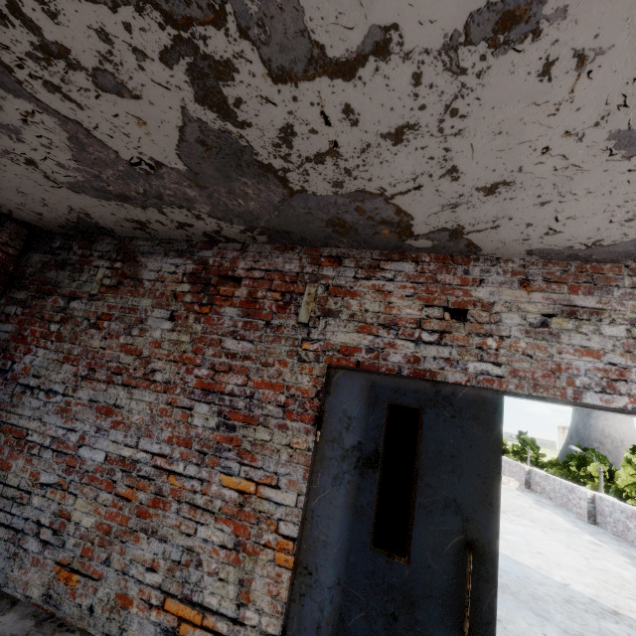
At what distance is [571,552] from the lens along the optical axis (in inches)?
242

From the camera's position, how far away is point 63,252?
3504 mm

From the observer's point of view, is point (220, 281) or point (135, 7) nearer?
point (135, 7)

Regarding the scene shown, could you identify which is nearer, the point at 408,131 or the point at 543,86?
the point at 543,86

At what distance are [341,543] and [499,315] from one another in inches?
75.0

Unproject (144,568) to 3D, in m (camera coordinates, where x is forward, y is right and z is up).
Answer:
(2.36, -1.29, -1.86)

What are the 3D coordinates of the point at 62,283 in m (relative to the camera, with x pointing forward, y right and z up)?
(3.38, -2.72, 0.36)

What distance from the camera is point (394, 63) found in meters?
1.22

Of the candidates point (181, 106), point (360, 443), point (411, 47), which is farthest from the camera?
point (360, 443)

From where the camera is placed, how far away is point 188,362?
109 inches

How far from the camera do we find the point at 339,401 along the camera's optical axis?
2359 mm

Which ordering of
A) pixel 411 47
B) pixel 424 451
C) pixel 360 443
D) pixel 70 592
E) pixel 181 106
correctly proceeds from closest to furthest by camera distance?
pixel 411 47 < pixel 181 106 < pixel 424 451 < pixel 360 443 < pixel 70 592

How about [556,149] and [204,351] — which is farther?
[204,351]

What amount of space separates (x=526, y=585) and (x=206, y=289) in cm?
571

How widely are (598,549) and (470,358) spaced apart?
7.91 metres

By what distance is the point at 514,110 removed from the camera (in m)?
1.32

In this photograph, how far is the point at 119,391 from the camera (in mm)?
2844

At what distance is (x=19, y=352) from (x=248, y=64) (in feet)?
11.9

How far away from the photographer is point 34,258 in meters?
3.58

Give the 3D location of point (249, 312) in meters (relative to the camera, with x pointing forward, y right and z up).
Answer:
(2.78, -0.59, 0.05)

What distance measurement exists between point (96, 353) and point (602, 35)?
151 inches

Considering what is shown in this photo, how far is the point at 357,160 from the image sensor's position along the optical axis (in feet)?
5.72

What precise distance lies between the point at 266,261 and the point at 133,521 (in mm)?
2346
